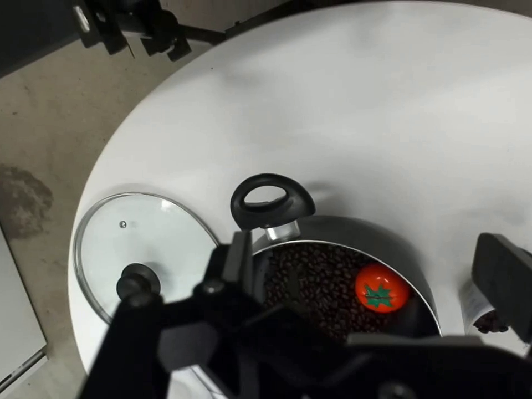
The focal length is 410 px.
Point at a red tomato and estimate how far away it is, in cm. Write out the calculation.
Position in the image: (382, 288)
Endpoints: (357, 273), (402, 307)
Apparent size = sqrt((402 - 357)^2 + (307 - 273)^2) = 56 px
Actual size: about 6.2 cm
Distance = focal length * actual size / apparent size = 410 * 6.2 / 56 = 45.4 cm
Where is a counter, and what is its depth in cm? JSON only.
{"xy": [401, 94], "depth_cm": 43.1}
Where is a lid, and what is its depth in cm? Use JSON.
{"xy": [149, 238], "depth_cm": 58.3}
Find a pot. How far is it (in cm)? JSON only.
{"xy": [379, 244], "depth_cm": 42.5}
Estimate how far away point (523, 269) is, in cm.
13.1
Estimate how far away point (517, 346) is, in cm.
49.0
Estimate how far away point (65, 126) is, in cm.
154.2
